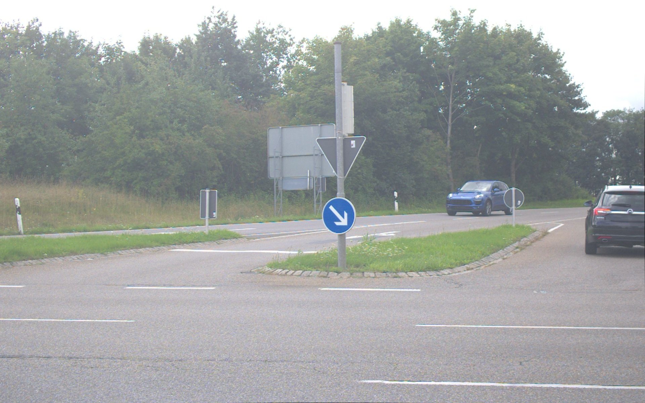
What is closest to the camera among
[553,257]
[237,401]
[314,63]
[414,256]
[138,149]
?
[237,401]

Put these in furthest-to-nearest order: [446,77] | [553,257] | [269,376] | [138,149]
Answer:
[446,77] → [138,149] → [553,257] → [269,376]

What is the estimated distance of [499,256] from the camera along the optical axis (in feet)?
74.5

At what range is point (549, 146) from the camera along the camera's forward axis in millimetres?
79060

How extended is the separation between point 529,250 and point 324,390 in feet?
57.8

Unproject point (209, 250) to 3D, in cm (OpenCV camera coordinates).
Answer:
(-252, 120, 2619)

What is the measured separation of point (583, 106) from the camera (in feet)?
248

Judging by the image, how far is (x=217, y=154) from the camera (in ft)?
160

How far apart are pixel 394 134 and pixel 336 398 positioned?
54385 mm

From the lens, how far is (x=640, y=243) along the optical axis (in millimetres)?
23916

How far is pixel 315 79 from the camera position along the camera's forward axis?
60.3 m

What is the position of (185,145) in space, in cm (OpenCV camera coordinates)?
(-572, -217, 4879)

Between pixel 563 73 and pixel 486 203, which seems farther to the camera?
pixel 563 73

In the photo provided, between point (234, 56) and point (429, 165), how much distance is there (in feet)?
43.0

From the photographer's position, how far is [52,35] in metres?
64.2

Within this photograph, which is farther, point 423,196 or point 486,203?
point 423,196

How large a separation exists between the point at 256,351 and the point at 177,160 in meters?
38.2

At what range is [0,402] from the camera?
315 inches

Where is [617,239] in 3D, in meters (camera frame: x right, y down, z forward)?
(5.94, 0.83, 22.98)

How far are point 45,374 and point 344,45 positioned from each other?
4895 cm

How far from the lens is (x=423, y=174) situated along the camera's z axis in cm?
6352

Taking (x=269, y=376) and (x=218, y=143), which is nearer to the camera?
(x=269, y=376)

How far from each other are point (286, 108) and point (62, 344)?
152 feet
